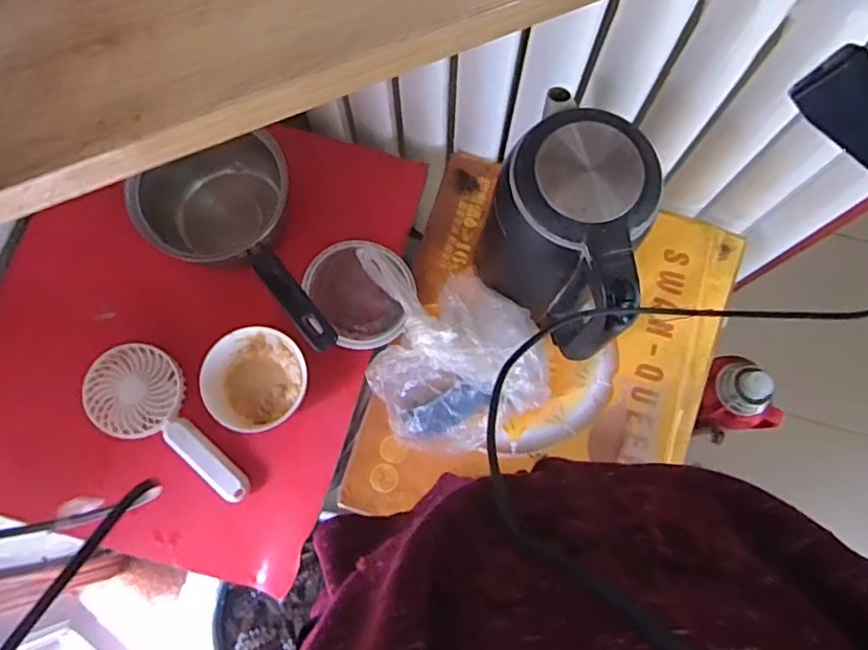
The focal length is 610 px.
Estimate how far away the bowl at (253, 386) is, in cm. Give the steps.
Edges: (198, 379), (308, 379)
Actual size: about 12.0 cm
Apparent size = 308 - 198 = 110 px
Distance from the camera = focal length * actual size / apparent size = 610 * 12.0 / 110 = 66.5 cm
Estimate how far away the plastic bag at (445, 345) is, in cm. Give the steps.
Edges: (458, 273), (457, 453)
Actual size: about 18.9 cm
Apparent size = sqrt((458 - 457)^2 + (453 - 273)^2) = 180 px
Distance from the camera = focal length * actual size / apparent size = 610 * 18.9 / 180 = 64.0 cm
